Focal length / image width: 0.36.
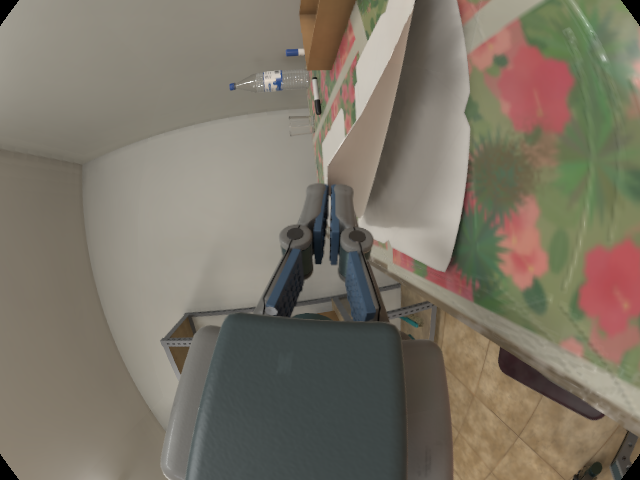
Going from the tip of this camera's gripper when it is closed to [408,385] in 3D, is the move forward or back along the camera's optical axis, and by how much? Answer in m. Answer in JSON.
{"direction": "back", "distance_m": 0.091}

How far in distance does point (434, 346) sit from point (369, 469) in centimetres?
4.1

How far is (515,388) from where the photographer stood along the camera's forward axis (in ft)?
2.040

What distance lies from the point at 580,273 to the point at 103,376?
7.888ft

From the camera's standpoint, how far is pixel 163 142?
1268mm

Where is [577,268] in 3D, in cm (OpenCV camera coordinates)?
(13.5, 1.5, 6.6)

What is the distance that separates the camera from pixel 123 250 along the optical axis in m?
1.303

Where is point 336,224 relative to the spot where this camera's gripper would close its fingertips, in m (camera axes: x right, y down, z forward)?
(0.003, 0.008, -0.026)

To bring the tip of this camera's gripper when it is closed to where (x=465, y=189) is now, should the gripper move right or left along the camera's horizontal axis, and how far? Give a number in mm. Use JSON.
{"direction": "right", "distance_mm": 111}

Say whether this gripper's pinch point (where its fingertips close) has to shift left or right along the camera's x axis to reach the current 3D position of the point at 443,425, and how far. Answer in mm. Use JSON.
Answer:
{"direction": "right", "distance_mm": 23}

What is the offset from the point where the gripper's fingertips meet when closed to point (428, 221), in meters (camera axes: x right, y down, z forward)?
(0.103, -0.003, 0.079)

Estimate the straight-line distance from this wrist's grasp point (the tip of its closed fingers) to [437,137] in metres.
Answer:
0.133

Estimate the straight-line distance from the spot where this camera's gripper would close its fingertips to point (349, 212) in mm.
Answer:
22

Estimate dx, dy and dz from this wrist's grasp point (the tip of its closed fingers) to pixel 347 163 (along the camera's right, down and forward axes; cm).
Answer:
(1.2, -3.3, 0.7)

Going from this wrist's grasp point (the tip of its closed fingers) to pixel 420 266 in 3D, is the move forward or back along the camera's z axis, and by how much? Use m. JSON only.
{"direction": "forward", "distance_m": 0.109}

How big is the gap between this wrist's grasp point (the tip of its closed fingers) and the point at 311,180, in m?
1.375

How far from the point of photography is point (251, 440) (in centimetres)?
2.2

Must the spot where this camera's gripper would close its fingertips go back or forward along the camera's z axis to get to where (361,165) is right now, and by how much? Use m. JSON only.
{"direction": "forward", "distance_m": 0.028}

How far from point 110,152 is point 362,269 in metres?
2.100

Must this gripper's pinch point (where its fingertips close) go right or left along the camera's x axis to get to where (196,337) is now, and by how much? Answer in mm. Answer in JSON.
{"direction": "left", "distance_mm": 39}
